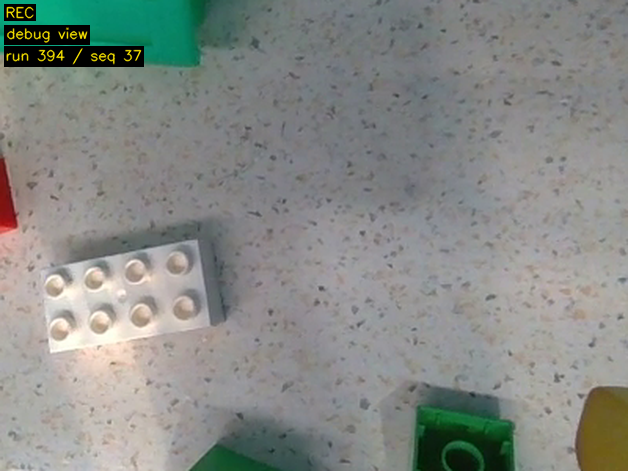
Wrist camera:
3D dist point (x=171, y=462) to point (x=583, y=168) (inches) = 7.3
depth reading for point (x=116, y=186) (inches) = 9.7
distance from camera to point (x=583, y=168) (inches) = 8.8
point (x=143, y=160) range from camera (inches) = 9.6
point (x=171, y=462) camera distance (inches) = 9.3
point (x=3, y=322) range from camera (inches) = 9.8
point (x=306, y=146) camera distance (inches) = 9.3
